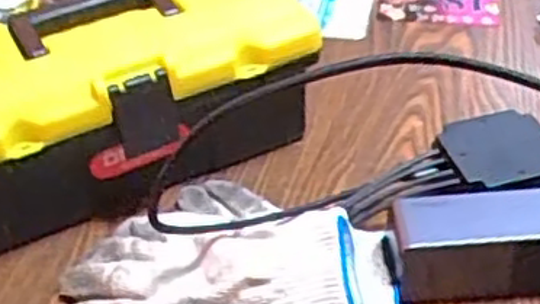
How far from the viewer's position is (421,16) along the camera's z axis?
0.85m

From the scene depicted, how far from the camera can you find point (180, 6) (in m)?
0.66

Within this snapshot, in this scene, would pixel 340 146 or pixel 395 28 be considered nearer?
pixel 340 146

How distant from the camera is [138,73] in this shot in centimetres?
60.1

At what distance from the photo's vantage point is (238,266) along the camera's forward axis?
1.873ft

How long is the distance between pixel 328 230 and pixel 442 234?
0.07m

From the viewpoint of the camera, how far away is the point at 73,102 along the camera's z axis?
1.951 ft

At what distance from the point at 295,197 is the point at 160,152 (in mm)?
107

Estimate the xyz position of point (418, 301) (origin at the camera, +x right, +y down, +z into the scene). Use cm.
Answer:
(9.8, 9.8, 57.9)

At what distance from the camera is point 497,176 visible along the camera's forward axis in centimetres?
60.5

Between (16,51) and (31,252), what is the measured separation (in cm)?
14.3

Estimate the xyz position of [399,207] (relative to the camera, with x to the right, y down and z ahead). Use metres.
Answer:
(0.085, 0.036, 0.578)

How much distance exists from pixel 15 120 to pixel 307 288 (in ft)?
0.73

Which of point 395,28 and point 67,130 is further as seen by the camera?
point 395,28

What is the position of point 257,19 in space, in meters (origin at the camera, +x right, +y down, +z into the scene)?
(-0.009, -0.096, 0.630)

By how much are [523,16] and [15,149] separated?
502mm

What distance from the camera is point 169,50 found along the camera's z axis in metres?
0.61

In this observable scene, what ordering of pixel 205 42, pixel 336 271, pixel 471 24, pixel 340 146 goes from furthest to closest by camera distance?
pixel 471 24 → pixel 340 146 → pixel 205 42 → pixel 336 271

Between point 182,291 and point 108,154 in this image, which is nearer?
point 182,291

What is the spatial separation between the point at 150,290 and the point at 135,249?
1.38 inches

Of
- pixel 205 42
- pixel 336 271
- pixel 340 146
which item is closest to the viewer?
pixel 336 271

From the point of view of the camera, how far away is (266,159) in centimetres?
69.3

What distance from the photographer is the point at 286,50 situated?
0.64 metres
